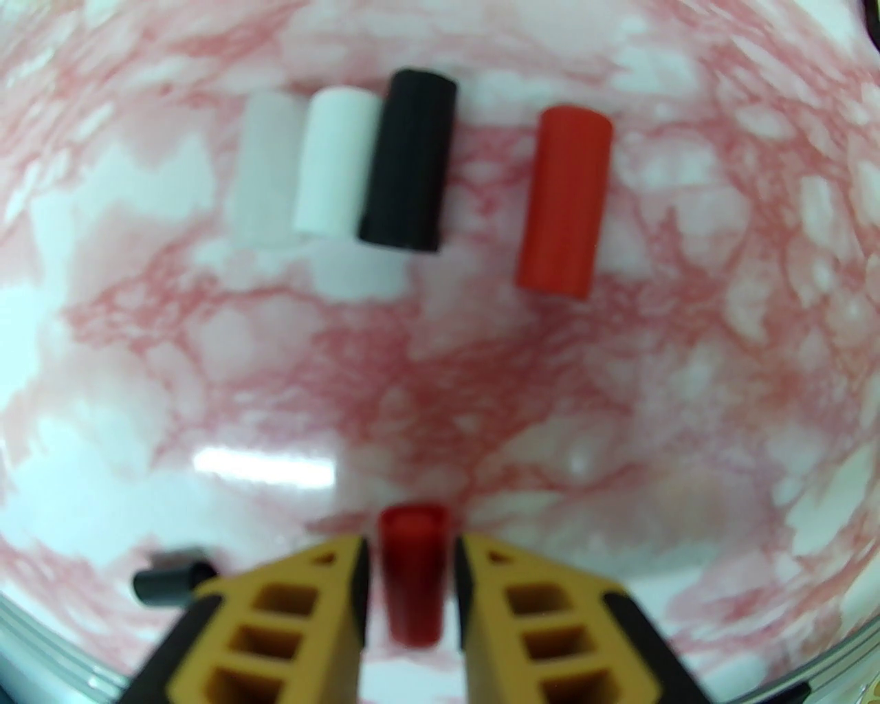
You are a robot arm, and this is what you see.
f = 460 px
Suppose the black cap at pixel (408, 177) gets towed away from the red cap at pixel (569, 181). Which side of the black cap at pixel (408, 177) is at the front, right or left? Answer in JSON.
=> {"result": "left"}
Which side edge of the image is the black cap at pixel (408, 177) not nearer to than the red cap at pixel (569, 181), left or right? Answer in JSON.
=> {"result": "right"}
